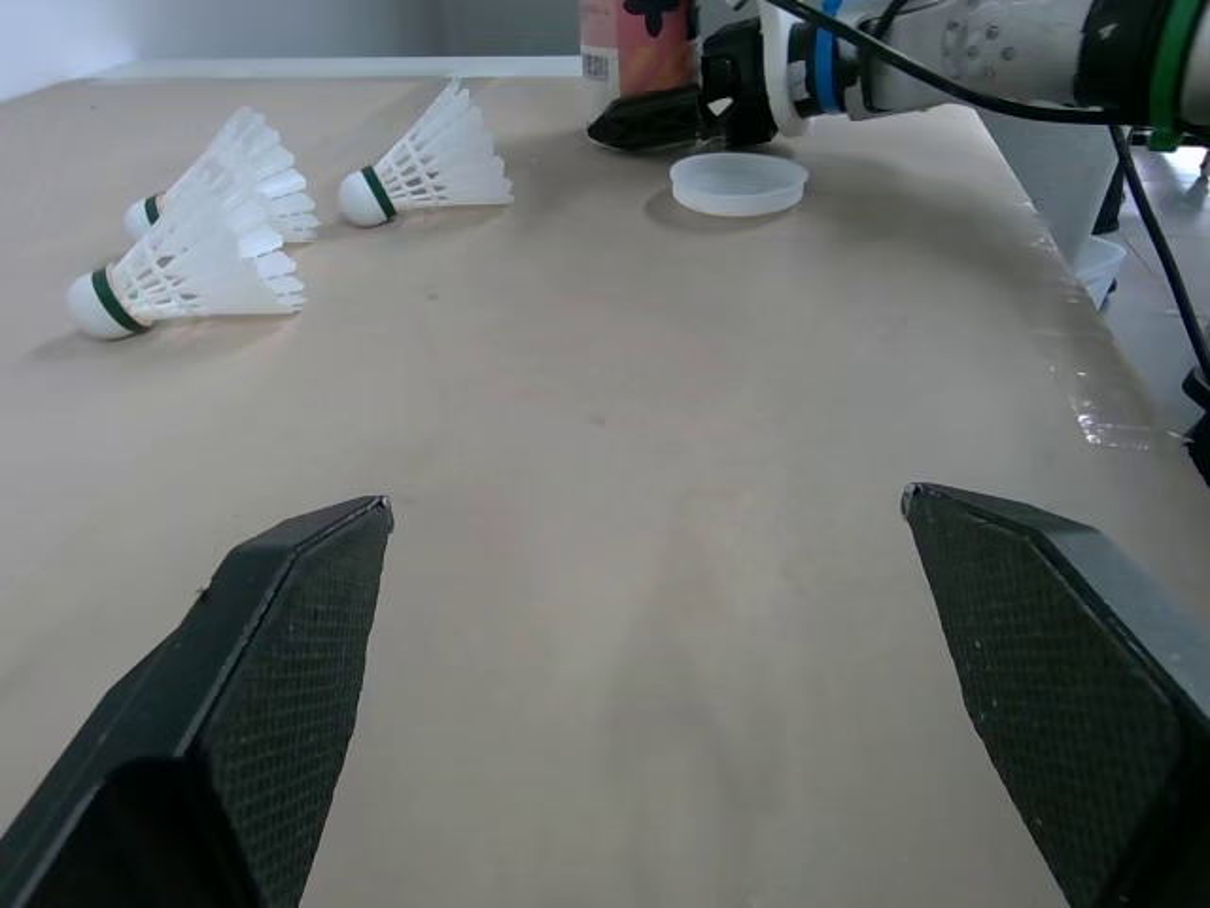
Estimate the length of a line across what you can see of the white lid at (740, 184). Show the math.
Real size ~ 6.3 cm
Endpoints: (674, 184), (804, 184)
Size in pixels = 804 - 674 = 130 px
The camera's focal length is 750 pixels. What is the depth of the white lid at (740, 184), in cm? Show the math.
Distance = focal length * real size / size in pixels = 750 * 6.3 / 130 = 36.3 cm
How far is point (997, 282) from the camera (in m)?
0.287
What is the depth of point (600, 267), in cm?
31.3
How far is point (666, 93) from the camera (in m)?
0.404
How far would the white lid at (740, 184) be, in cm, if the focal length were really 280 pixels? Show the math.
Distance = focal length * real size / size in pixels = 280 * 6.3 / 130 = 13.6 cm
